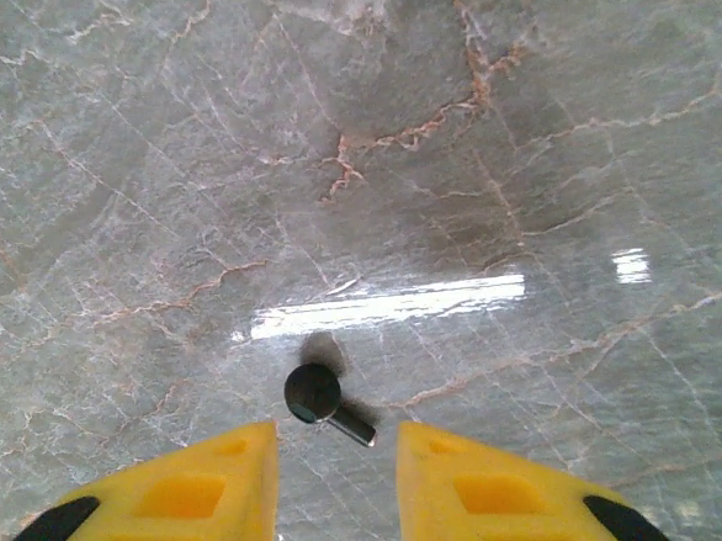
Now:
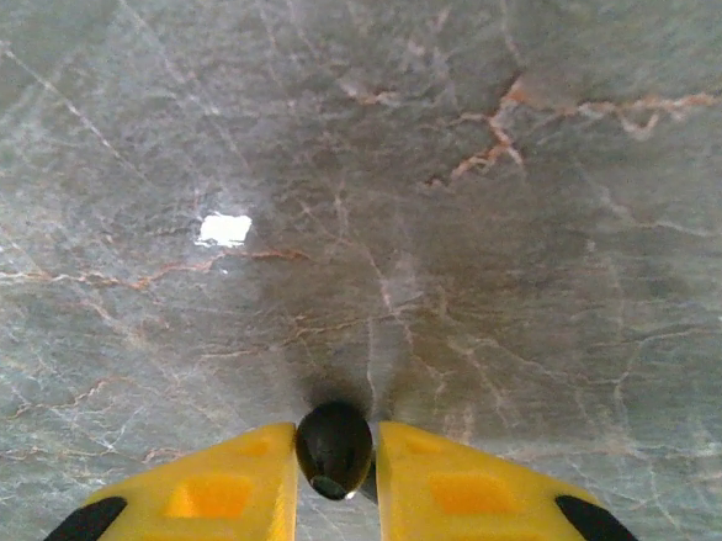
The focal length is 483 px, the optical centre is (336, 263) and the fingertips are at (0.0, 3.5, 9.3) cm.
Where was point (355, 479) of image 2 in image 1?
[326, 411]
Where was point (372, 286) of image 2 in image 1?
[314, 272]
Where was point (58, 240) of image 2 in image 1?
[133, 284]
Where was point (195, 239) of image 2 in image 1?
[208, 265]
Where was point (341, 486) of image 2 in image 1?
[313, 413]
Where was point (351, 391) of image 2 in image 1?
[324, 354]
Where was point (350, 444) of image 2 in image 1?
[317, 387]
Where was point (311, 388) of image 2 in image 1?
[300, 358]
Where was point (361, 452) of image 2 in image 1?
[327, 392]
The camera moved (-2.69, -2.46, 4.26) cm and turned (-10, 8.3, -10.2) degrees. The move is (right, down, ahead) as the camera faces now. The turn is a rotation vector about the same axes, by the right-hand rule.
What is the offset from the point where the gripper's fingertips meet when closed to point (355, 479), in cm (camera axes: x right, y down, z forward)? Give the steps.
In image 1: (326, 411)
Lens distortion: small
Without the rotation = (326, 411) rotated by (10, -8.3, 10.2) degrees = (239, 314)
Parallax in y = 314 − 479 = -165 px
Pixels from centre = 314 − 263 = 51 px
Depth = (focal length × move down − pixels from centre × move ahead) / parallax = (483 × (-2.46) − 51 × 4.26) / (-165) = (-1188.18 − 217.26) / (-165) = -1405.44 / (-165) = 8.5 cm
Right of the camera = (x − centre x) × depth / focal length = (355 − 336) × 8.5 / 483 = 0.3 cm
Down from the camera = (y − centre y) × depth / focal length = (479 − 263) × 8.5 / 483 = 3.8 cm
From the fingertips = (right, down, depth) − fingertips = (0.3, 3.8, 8.5) − (0.0, 3.5, 9.3) = (0.3, 0.3, -0.8) cm
Between the fingers? yes
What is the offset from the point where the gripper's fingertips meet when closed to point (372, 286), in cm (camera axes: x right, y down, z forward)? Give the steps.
In image 1: (314, 272)
Lens distortion: small
Without the rotation = (314, 272) rotated by (10, -8.3, 10.2) degrees = (249, 176)
Parallax in x = 249 − 372 = -123 px
Pixels from centre = 249 − 336 = -87 px
Depth = (focal length × move right − pixels from centre × move ahead) / parallax = (483 × (-2.69) − (-87) × 4.26) / (-123) = (-1299.27 − (-370.62)) / (-123) = -928.65 / (-123) = 7.5 cm
Right of the camera = (x − centre x) × depth / focal length = (372 − 336) × 7.5 / 483 = 0.6 cm
Down from the camera = (y − centre y) × depth / focal length = (286 − 263) × 7.5 / 483 = 0.4 cm
From the fingertips = (right, down, depth) − fingertips = (0.6, 0.4, 7.5) − (0.0, 3.5, 9.3) = (0.6, -3.1, -1.8) cm
Between the fingers? no
